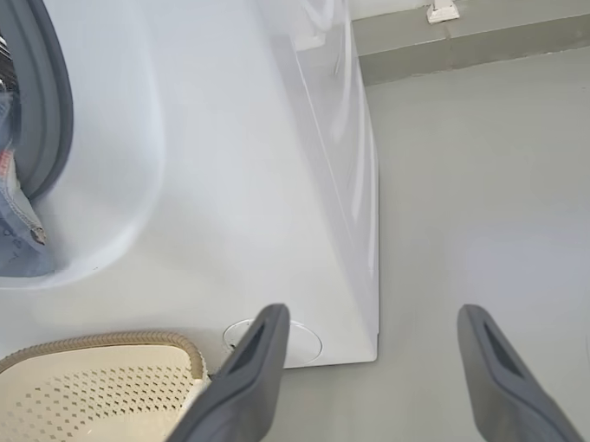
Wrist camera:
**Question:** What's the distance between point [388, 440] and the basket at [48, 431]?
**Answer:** about 15.4 in

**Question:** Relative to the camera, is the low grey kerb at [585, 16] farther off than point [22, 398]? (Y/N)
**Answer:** Y

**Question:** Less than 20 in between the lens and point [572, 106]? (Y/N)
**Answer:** N

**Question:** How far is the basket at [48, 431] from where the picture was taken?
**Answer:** about 20.1 in

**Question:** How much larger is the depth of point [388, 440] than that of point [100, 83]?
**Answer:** about 4.3 in

